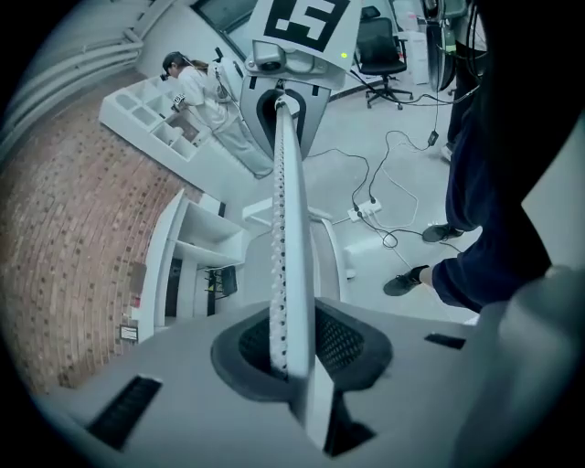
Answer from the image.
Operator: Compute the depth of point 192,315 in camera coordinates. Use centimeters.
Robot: 92.6
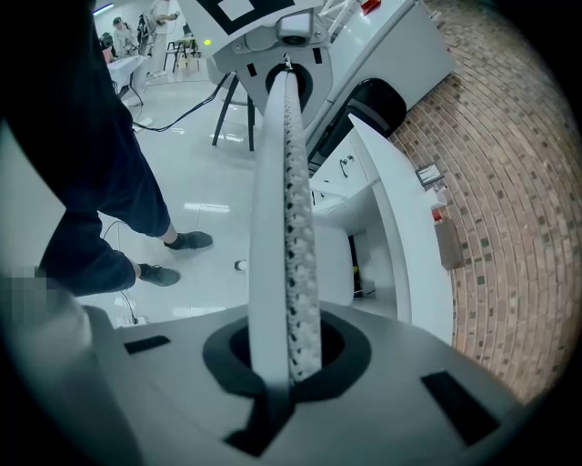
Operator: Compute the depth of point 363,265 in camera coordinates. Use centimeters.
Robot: 96.6
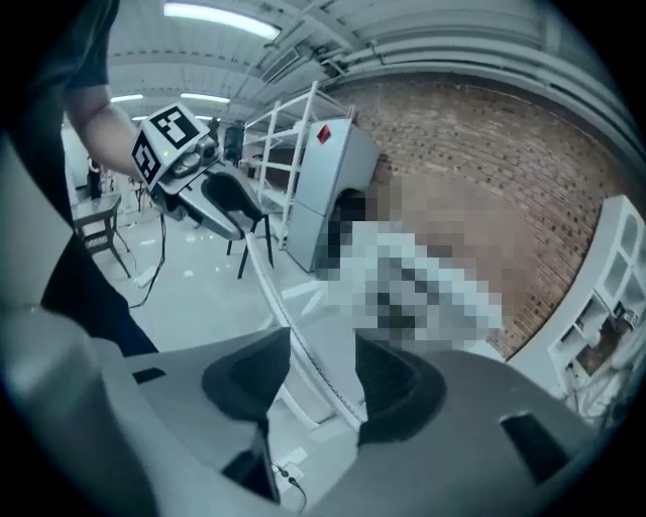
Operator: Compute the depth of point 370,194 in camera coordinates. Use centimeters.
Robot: 155.4
